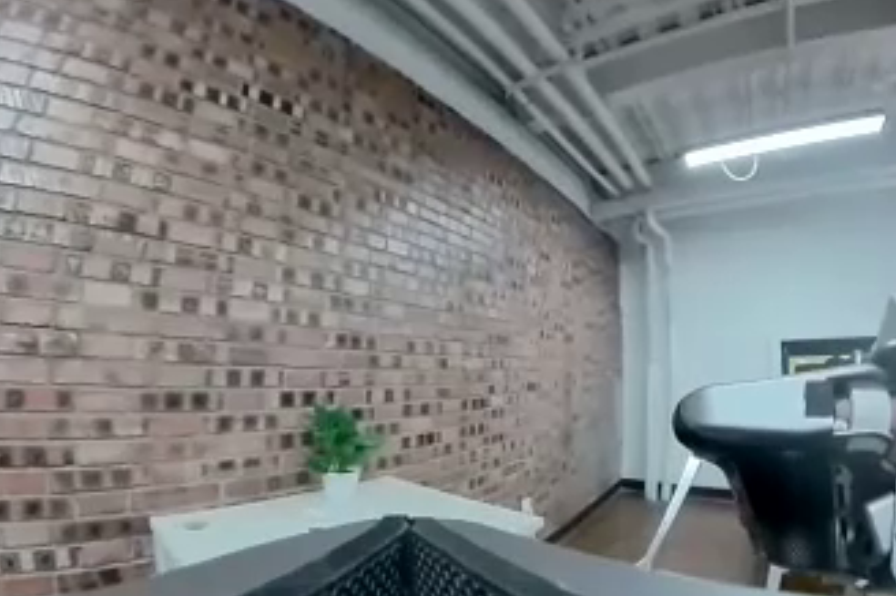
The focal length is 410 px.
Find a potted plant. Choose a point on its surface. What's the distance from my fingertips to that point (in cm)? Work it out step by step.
Where the fingertips would meet: at (431, 517), depth: about 11.0 cm
Potted plant: at (345, 447), depth: about 111.2 cm
Ahead = object depth - fingertip depth = 111.2 - 11.0 = 100.2 cm
Right of the fingertips: about -16.7 cm
Down from the fingertips: about 27.9 cm
Total distance = sqrt(ahead^2 + right^2 + down^2) = sqrt(100.2^2 + (-16.7)^2 + 27.9^2) = 105.3 cm
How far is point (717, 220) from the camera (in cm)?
298.2
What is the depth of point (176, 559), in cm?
69.4
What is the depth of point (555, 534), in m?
2.426
